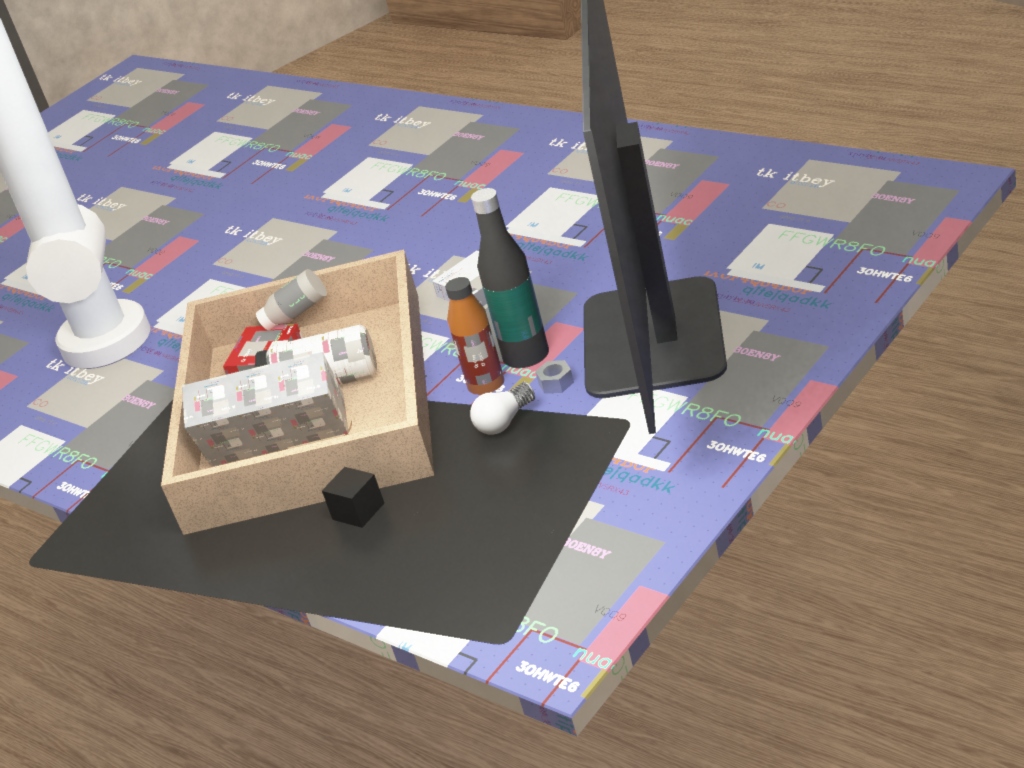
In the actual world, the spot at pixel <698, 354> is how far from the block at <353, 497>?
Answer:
45 cm
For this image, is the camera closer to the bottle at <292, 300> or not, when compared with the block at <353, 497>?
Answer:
no
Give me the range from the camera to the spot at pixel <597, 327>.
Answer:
198 cm
